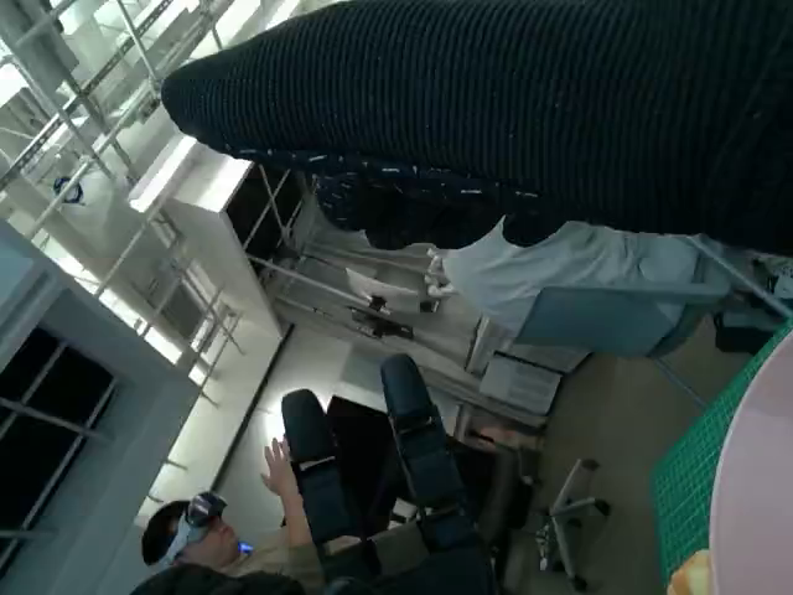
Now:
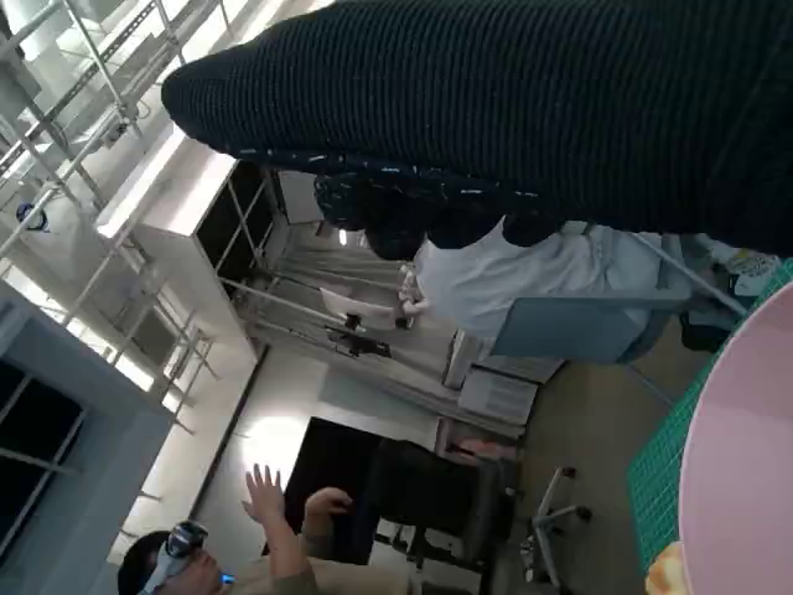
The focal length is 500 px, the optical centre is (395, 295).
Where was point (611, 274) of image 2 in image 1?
[644, 266]
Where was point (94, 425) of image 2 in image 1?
[124, 394]
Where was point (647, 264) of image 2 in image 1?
[683, 257]
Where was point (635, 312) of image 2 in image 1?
[667, 307]
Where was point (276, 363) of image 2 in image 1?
[301, 342]
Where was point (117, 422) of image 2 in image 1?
[145, 391]
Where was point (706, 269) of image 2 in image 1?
[746, 265]
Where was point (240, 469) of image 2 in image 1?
[262, 443]
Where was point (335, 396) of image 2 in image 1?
[356, 376]
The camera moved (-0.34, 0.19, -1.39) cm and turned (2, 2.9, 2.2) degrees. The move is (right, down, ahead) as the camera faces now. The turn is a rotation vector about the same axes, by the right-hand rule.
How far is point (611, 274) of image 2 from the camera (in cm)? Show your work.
In image 1: (644, 266)
Lens distortion: small
With the camera's turn undone = (644, 266) rotated by (-2, -2.9, -2.2) degrees = (612, 275)
Parallax in x = 612 - 611 = 1 px, too small to triangulate
Depth by eye: about 120.6 cm
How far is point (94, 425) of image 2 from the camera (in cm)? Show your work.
In image 1: (124, 394)
Lens distortion: small
With the camera's turn undone = (124, 394) rotated by (-2, -2.9, -2.2) degrees = (92, 427)
Parallax in x = 92 - 94 = -2 px, too small to triangulate
Depth by eye: about 309.5 cm
